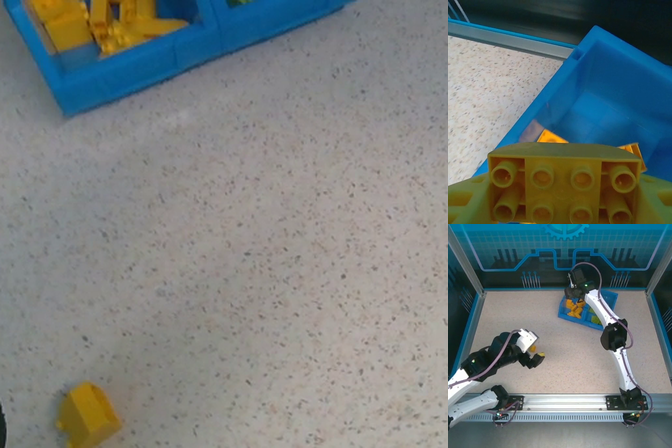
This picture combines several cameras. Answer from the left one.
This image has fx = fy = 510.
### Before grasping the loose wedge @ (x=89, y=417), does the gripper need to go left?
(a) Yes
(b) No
(a) Yes

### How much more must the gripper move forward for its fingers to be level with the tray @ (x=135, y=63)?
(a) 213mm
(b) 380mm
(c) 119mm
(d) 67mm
(b) 380mm

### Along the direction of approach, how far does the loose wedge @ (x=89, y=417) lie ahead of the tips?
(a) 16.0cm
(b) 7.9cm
(a) 16.0cm

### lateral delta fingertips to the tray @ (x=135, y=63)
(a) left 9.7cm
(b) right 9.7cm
(a) left 9.7cm

